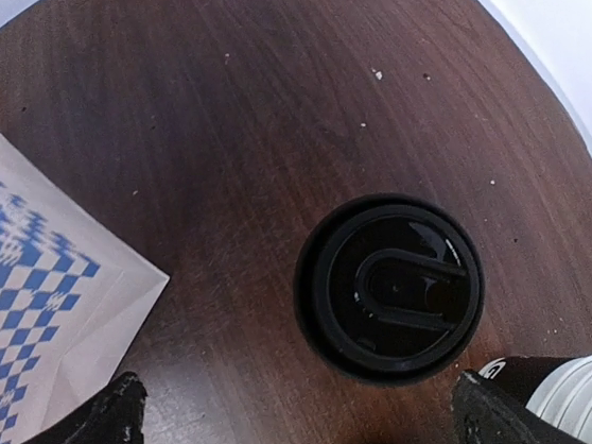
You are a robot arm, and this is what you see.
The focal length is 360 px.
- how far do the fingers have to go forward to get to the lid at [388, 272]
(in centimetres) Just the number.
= 6.1
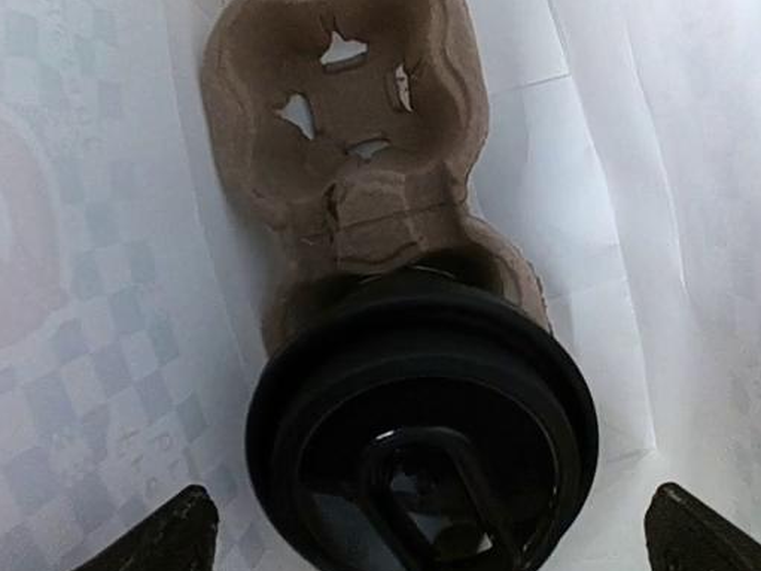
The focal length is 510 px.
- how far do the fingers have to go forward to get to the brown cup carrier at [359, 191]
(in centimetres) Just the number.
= 11.3
